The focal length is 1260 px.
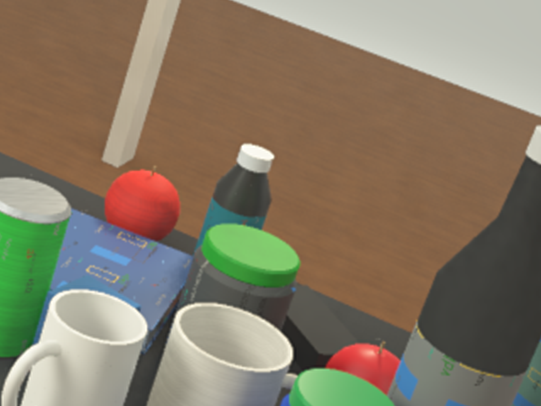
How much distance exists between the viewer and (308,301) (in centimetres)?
113.0

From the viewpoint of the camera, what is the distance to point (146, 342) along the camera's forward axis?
100.6 centimetres

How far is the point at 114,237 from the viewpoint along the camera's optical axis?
1.13 metres

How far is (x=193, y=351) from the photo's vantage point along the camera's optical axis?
0.86 meters

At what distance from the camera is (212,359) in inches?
33.68

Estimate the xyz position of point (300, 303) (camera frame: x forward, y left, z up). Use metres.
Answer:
(1.121, -0.025, -0.088)

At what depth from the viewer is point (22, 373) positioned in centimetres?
80.1

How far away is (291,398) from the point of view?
813mm

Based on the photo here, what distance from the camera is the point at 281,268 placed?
97.0cm

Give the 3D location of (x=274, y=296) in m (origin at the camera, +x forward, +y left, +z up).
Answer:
(0.968, -0.003, -0.071)

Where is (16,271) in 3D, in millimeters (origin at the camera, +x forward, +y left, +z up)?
(897, 182, -50)

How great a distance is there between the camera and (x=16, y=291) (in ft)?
2.97
